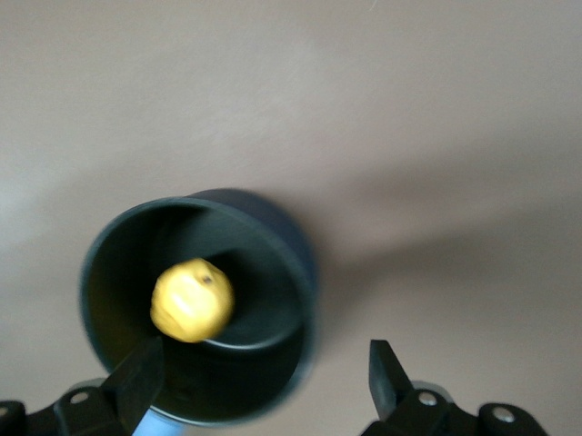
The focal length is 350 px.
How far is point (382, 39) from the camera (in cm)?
25.9
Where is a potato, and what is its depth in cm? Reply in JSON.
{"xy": [191, 300], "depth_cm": 27.5}
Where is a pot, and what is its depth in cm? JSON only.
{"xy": [274, 264], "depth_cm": 30.7}
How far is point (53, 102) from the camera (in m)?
0.314
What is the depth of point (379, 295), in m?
0.303
